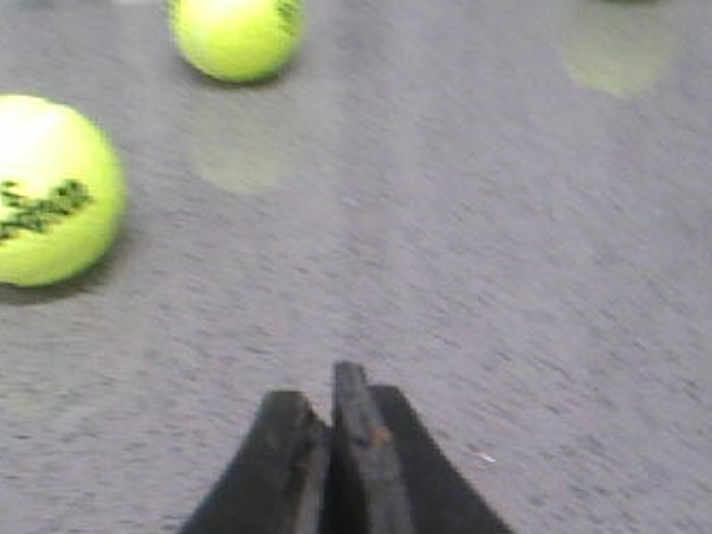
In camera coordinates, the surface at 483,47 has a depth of 22 inches.
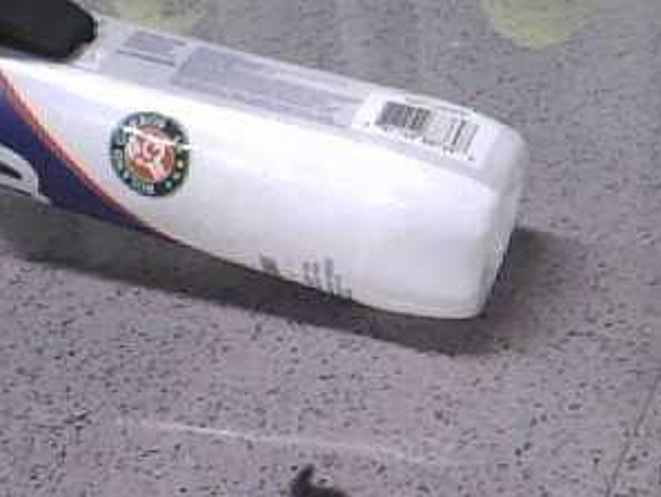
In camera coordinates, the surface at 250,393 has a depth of 14 inches.
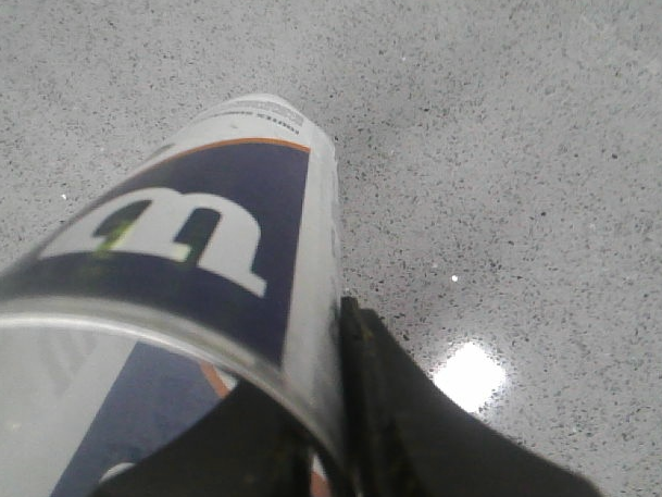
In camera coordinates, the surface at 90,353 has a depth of 5 inches.
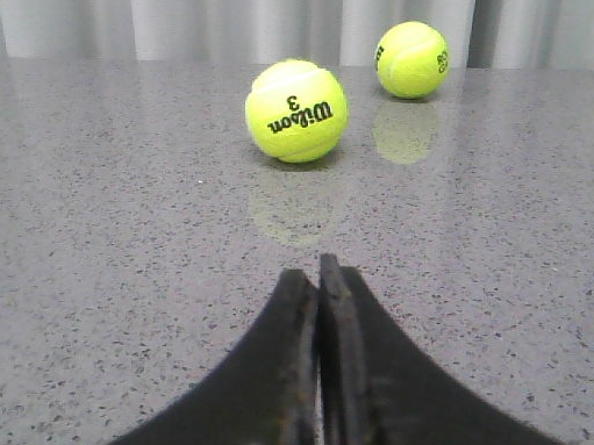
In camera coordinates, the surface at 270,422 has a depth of 3 inches.
